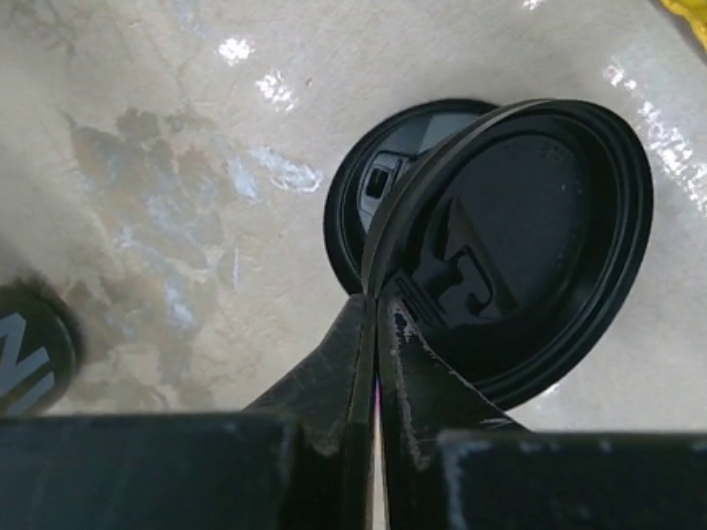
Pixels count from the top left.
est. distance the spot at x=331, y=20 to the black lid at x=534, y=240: 12 centimeters
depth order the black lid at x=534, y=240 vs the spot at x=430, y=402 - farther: the black lid at x=534, y=240
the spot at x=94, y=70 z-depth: 27 centimeters
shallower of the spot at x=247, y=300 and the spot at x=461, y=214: the spot at x=461, y=214
